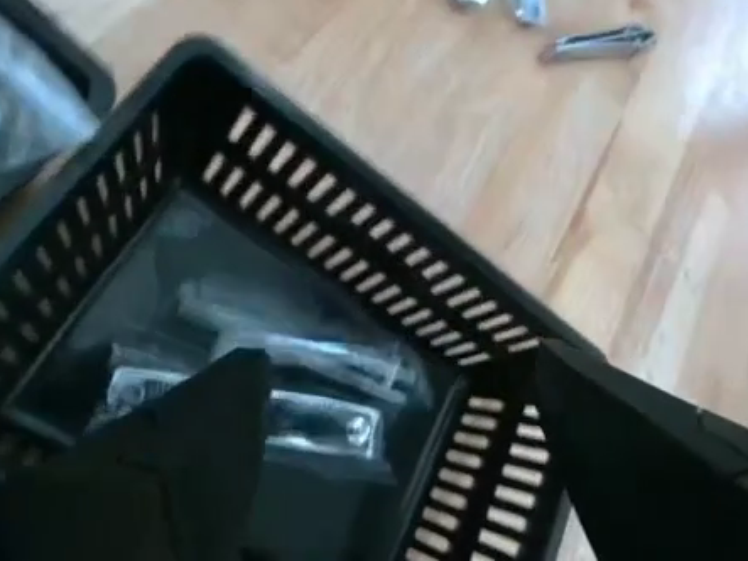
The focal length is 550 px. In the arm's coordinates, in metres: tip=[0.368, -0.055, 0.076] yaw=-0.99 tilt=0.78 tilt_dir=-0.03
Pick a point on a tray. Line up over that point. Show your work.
Tray: at (313, 173)
Going straight down, the gripper lands at: (264, 377)
Error right in the image ≈ -0.006 m, ignoring height (the point only appears right of the landing spot because of the viewpoint)
Error up in the image ≈ 0.052 m
Image right, in the arm's axes = (cos(yaw), sin(yaw)) = (cos(-0.99), sin(-0.99)) = (0.549, -0.836)
Image up, in the arm's axes = (-sin(yaw), cos(yaw)) = (0.836, 0.549)
Move = error right × image right + error up × image up = -0.006 × (0.549, -0.836) + 0.052 × (0.836, 0.549) = (0.040, 0.034) m
Target = tip + move = (0.368, -0.055) + (0.040, 0.034) = (0.408, -0.021) m
Distance to move = √(0.040² + 0.034²) = 0.052 m
Lined up to begin with (within 0.02 m)? 0.052 ≥ 0.02, so no
